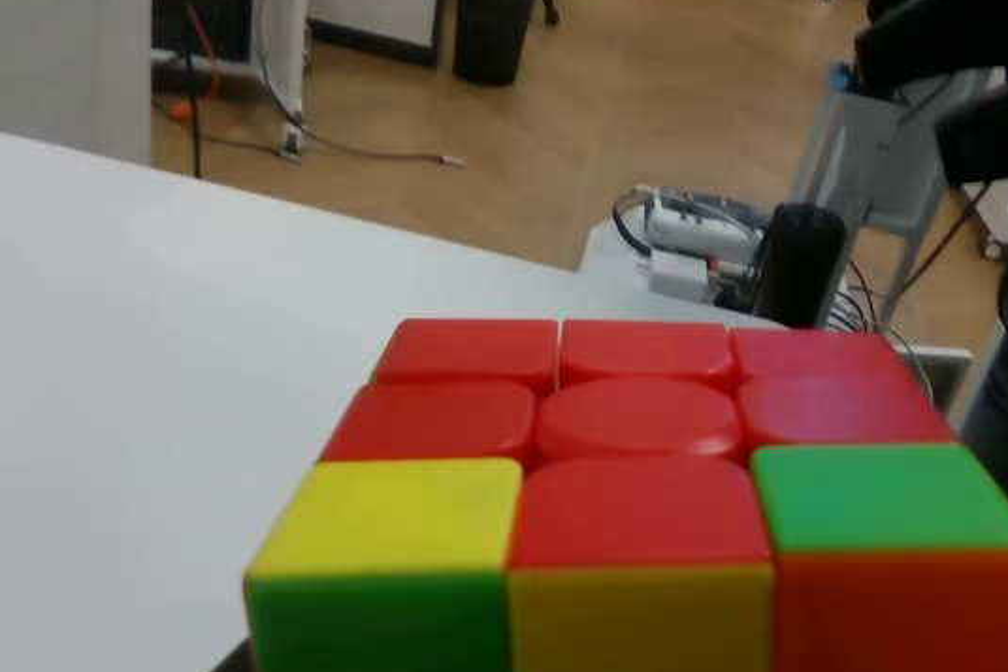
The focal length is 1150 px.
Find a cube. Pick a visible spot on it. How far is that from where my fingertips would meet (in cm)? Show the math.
Where the fingertips would meet: at (644, 651), depth ~ 12.0 cm
Cube: at (641, 571), depth ~ 7.7 cm
Ahead = object depth - fingertip depth = 7.7 - 12.0 = -4.3 cm
Right of the fingertips ~ -0.1 cm
Down from the fingertips ~ -1.5 cm
Straight-line distance = sqrt(ahead**2 + right**2 + down**2) = sqrt((-4.3)**2 + (-0.1)**2 + (-1.5)**2) = 4.6 cm
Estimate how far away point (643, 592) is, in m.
0.077
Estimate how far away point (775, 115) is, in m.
3.360
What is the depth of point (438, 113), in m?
2.773
